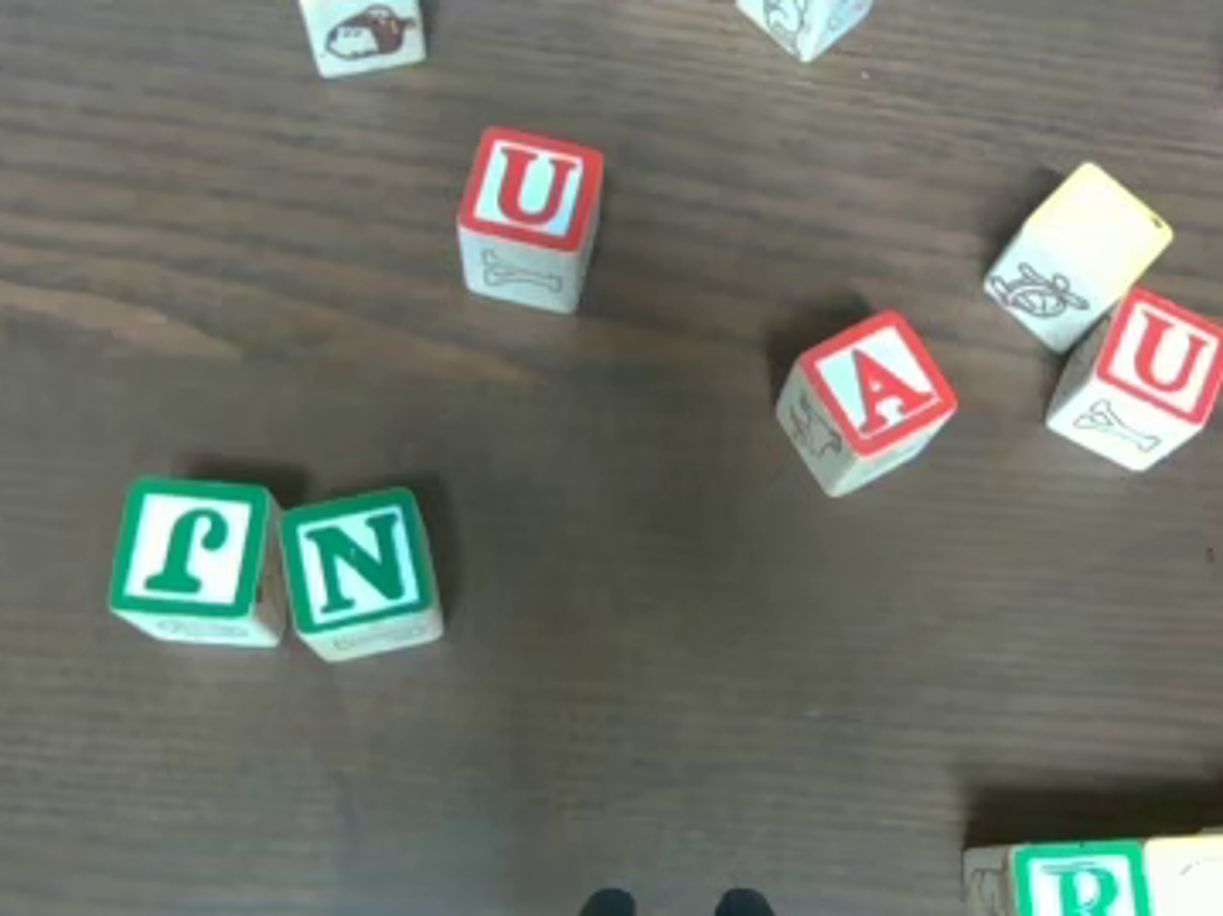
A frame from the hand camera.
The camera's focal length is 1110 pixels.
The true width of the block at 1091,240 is 2.9 centimeters.
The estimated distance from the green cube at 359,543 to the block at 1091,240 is 19.2 centimeters.
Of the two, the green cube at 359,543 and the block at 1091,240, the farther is the block.
